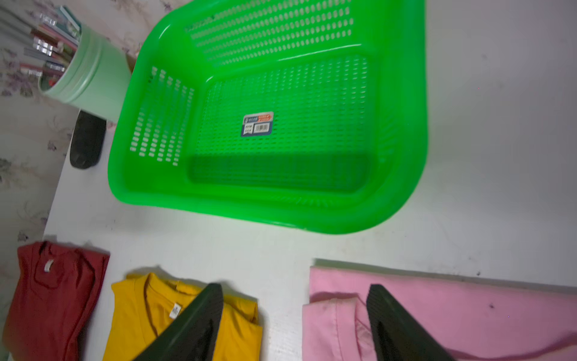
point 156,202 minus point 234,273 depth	-0.051 m
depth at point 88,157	0.458 m
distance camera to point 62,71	0.273 m
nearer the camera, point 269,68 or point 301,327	point 301,327
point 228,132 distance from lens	0.328 m
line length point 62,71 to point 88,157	0.255 m
